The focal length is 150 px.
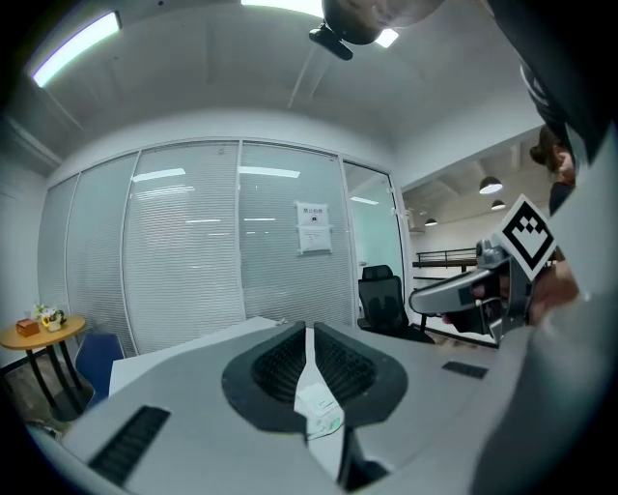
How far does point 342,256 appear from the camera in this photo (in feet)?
4.71

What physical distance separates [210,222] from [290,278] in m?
0.81

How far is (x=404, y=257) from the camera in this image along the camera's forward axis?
179.5 centimetres

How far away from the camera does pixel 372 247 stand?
165.9cm

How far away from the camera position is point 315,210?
1368 millimetres

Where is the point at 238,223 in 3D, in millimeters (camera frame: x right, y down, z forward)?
(-572, -205, 1122)

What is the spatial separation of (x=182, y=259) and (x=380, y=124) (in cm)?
332.5

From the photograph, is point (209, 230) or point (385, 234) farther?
point (385, 234)

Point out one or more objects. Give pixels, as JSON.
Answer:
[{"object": "pack", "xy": [319, 411]}]

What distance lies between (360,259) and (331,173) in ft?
3.31

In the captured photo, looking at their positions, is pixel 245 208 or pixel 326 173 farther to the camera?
pixel 326 173

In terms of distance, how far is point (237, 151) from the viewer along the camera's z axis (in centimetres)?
115.4

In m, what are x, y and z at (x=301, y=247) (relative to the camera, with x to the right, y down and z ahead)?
(-0.061, -0.006, 1.289)

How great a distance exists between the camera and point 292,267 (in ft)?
4.09

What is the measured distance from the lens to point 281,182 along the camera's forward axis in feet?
4.19

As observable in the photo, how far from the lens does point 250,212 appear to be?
1.16m

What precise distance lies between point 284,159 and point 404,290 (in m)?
2.21
